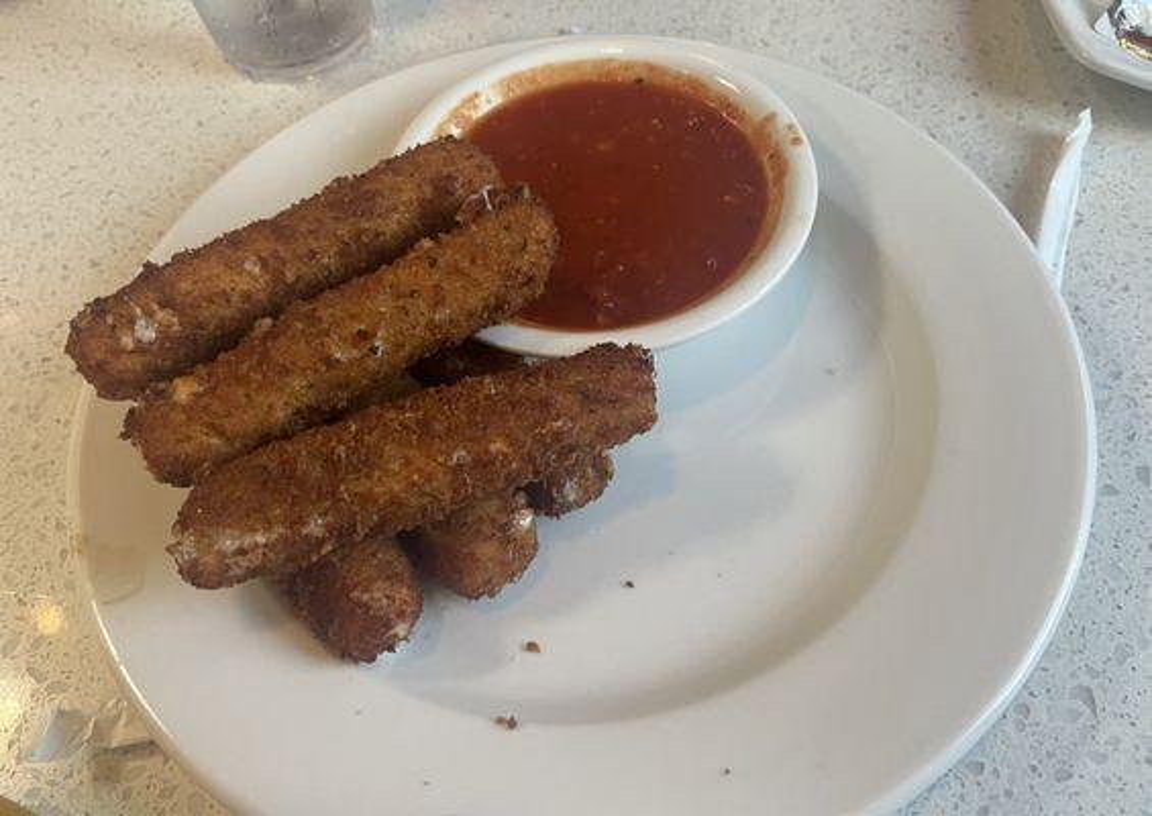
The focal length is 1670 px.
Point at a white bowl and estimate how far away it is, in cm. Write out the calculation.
Location: (716, 82)
Endpoints: (455, 86), (798, 253)
Size in pixels = sqrt((798 - 455)**2 + (253 - 86)**2) = 381 px
Physical size ~ 9.6 cm
Distance = focal length * physical size / size in pixels = 1670 * 9.6 / 381 = 42.1 cm
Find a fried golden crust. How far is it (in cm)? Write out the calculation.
Location: (406, 464)
Endpoints: (170, 549), (651, 378)
Size in pixels = sqrt((651 - 170)**2 + (549 - 378)**2) = 510 px
Physical size ~ 11.1 cm
Distance = focal length * physical size / size in pixels = 1670 * 11.1 / 510 = 36.3 cm
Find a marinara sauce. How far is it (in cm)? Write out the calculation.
Location: (631, 196)
Endpoints: (510, 100), (732, 276)
Size in pixels = sqrt((732 - 510)**2 + (276 - 100)**2) = 283 px
Physical size ~ 7.2 cm
Distance = focal length * physical size / size in pixels = 1670 * 7.2 / 283 = 42.5 cm
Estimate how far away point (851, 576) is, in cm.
37.8
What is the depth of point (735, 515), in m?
0.392
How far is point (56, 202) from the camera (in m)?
0.478
